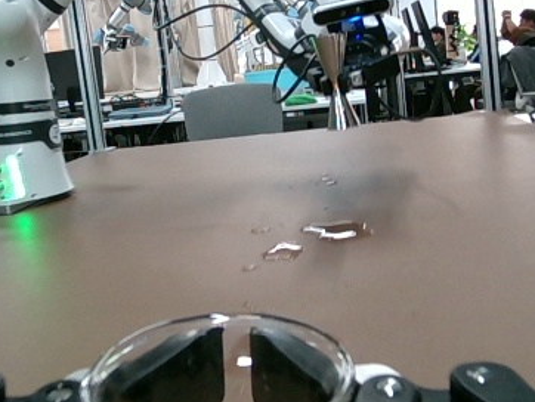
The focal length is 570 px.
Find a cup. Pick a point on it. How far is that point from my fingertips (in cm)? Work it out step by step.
Where the fingertips would meet: at (241, 333), depth: about 16.4 cm
Cup: at (210, 395), depth: about 14.1 cm
Forward = object depth - fingertip depth = 14.1 - 16.4 = -2.3 cm
Right of the fingertips: about -0.6 cm
Down from the fingertips: about 0.7 cm
Total distance = sqrt(forward^2 + right^2 + down^2) = sqrt((-2.3)^2 + (-0.6)^2 + 0.7^2) = 2.5 cm
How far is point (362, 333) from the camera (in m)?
0.441
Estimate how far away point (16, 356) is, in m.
0.466
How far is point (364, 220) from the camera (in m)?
0.731
